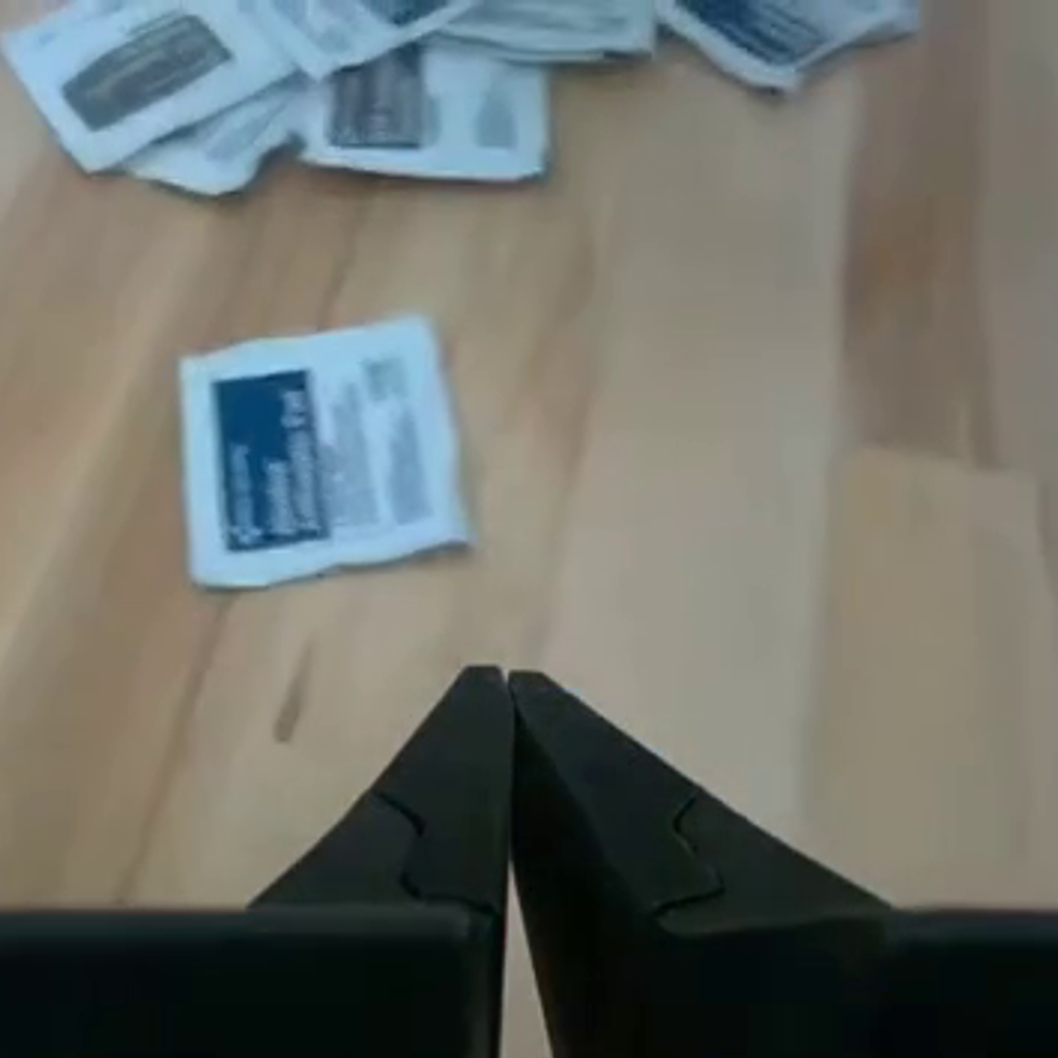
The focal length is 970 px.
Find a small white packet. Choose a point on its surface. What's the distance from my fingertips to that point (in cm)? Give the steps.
Where the fingertips would meet: at (507, 706), depth ≈ 10.9 cm
Small white packet: at (315, 413), depth ≈ 18.3 cm
Forward = object depth - fingertip depth = 18.3 - 10.9 = 7.4 cm
Right of the fingertips ≈ -2.9 cm
Down from the fingertips ≈ -4.2 cm
Total distance = sqrt(forward^2 + right^2 + down^2) = sqrt(7.4^2 + (-2.9)^2 + (-4.2)^2) = 9.0 cm
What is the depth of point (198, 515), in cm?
17.4
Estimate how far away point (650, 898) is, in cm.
6.0
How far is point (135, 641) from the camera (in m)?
0.164
